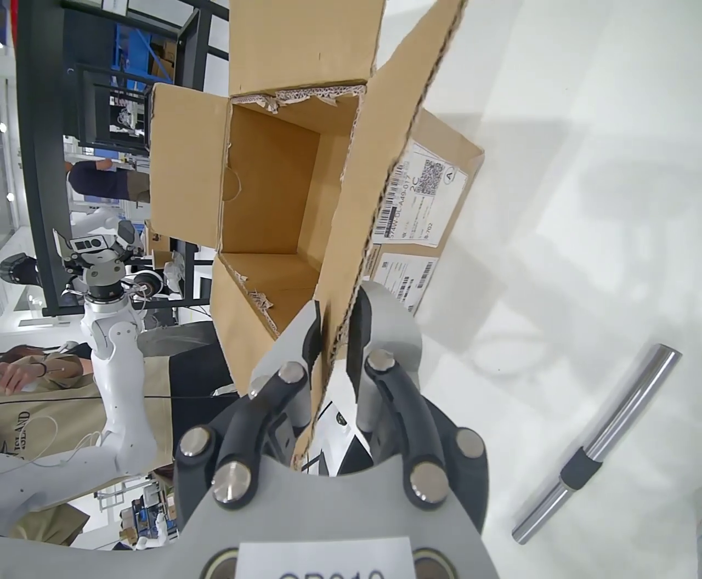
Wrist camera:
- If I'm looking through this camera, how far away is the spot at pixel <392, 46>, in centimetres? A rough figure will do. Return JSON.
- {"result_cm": 33}
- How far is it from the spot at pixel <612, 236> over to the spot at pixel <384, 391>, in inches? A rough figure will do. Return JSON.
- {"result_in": 9}
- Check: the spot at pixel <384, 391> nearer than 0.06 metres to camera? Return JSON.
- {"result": false}
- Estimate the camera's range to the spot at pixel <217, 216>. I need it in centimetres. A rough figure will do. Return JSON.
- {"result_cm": 42}
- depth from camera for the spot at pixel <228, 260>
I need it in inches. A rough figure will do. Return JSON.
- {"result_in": 17}
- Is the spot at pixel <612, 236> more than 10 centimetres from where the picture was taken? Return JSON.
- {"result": true}
